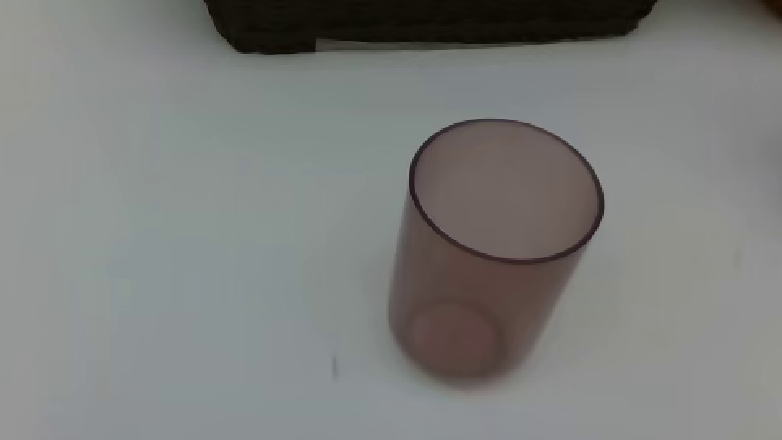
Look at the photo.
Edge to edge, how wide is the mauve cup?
Somewhere near 6.3 cm.

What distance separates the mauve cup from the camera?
Close to 38.9 cm.

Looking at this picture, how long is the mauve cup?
I'd guess 10.5 cm.

